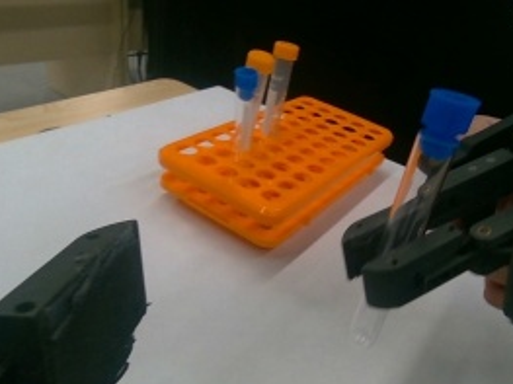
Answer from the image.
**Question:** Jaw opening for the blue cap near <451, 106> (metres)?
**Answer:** 0.014 metres.

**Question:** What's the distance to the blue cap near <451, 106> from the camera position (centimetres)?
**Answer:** 13.4 centimetres.

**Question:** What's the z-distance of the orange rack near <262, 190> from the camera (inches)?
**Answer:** 12.8 inches.

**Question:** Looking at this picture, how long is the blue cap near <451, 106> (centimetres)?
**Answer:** 2.2 centimetres.

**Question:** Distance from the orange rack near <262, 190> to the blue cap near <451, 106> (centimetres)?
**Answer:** 20.3 centimetres.

